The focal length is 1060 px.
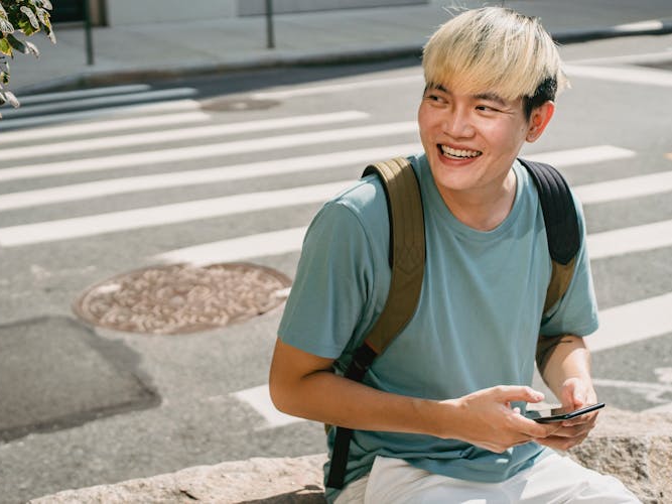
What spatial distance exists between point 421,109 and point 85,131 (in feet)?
30.3

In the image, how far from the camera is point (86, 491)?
310 centimetres

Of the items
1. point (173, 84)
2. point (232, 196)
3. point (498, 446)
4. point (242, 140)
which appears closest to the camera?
point (498, 446)

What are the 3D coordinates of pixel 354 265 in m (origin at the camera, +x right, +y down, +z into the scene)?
(0.04, 0.03, 2.57)

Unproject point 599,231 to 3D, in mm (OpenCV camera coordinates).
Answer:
(1899, -149, 7633)

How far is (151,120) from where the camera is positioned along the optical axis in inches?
473

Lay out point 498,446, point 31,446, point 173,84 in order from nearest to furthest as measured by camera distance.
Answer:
1. point 498,446
2. point 31,446
3. point 173,84

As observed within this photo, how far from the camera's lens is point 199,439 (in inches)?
188

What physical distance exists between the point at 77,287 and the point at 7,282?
49 cm

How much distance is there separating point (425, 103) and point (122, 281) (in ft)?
14.2

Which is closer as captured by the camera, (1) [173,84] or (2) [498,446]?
(2) [498,446]

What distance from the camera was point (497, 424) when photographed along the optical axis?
7.98 feet

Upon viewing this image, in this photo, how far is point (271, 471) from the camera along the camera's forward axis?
11.1 ft

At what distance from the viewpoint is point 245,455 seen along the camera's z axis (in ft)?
15.2

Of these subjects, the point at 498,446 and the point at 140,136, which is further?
the point at 140,136

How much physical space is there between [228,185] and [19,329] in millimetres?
3305

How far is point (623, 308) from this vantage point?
6.21m

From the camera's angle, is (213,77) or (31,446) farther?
(213,77)

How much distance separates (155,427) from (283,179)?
15.1 feet

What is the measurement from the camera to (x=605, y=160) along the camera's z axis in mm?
9589

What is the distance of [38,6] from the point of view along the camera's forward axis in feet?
8.98

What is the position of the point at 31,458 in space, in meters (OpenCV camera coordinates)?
(-1.33, 0.90, 4.61)

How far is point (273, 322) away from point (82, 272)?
5.20ft
